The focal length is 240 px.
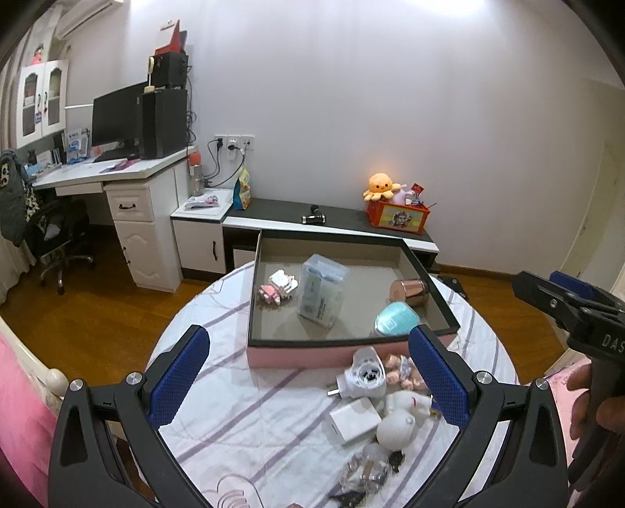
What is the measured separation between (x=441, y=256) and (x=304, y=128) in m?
1.372

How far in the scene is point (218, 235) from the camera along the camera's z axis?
3.903 feet

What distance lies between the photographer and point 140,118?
843mm

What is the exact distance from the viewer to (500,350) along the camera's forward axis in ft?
0.981

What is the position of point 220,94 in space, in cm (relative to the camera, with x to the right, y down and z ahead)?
(-50.0, -94.0, 109.6)

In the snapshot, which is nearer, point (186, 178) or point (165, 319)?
point (165, 319)

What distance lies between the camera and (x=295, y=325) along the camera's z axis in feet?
1.066

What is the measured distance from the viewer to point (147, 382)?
6.0cm

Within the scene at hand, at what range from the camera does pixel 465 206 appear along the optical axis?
143.7cm

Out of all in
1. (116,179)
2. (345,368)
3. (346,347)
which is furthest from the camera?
(116,179)

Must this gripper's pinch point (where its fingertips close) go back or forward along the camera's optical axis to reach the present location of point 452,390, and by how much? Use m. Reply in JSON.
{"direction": "back", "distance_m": 0.068}

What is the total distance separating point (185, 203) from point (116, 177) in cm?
45.0

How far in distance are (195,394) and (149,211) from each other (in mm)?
1011

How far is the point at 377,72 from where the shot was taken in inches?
39.81

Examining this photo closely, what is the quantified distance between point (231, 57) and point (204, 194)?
33.69 inches

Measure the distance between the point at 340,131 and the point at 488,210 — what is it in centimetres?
126.9

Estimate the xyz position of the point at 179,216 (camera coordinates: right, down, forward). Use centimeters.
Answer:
(-66.4, -21.2, 112.3)

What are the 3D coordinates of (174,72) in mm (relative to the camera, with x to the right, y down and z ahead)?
(-680, -946, 822)

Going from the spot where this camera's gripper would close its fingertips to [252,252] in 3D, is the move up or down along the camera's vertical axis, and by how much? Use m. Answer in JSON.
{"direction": "up", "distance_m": 0.057}

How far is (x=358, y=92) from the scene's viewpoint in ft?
3.589

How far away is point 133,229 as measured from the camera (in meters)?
0.988

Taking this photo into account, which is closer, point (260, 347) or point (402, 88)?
point (260, 347)

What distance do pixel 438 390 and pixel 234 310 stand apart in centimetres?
30.7

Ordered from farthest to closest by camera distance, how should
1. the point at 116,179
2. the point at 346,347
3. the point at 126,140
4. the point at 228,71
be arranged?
the point at 126,140, the point at 228,71, the point at 116,179, the point at 346,347

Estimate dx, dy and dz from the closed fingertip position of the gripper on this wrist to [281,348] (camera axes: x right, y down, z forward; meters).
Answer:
(-0.026, 0.064, 0.115)

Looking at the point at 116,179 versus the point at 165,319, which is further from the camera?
the point at 165,319

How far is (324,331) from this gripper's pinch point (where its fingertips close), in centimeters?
20.5
